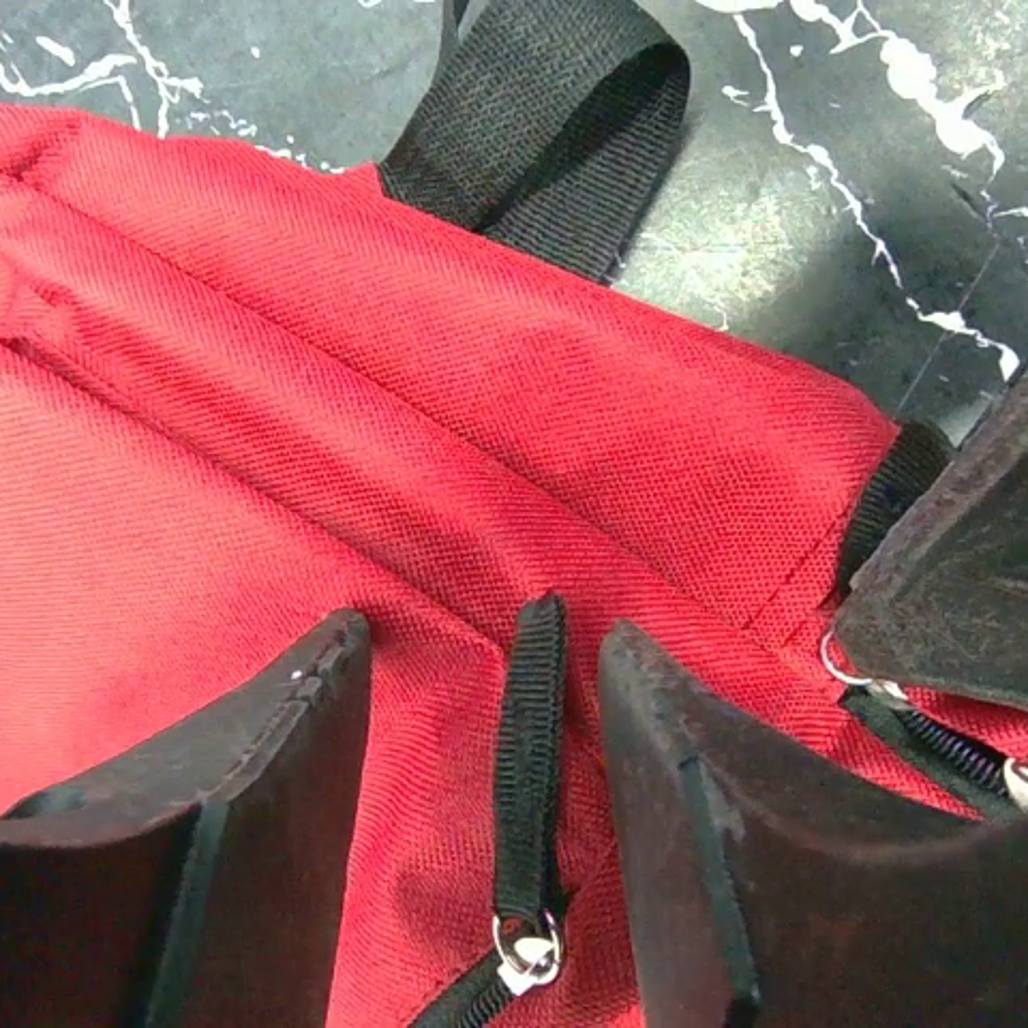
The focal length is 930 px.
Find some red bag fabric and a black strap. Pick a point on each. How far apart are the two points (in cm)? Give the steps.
Red bag fabric: at (148, 405), depth ~ 16.4 cm
Black strap: at (534, 150), depth ~ 17.5 cm
Offset across the image ~ 8.5 cm
Depth offset = 17.5 - 16.4 = 1.1 cm
Straight-line distance = sqrt(offset across the image**2 + depth offset**2) = sqrt(8.5**2 + 1.1**2) = 8.6 cm
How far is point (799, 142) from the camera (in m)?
0.196
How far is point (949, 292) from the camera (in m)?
0.195
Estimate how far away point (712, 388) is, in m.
0.150
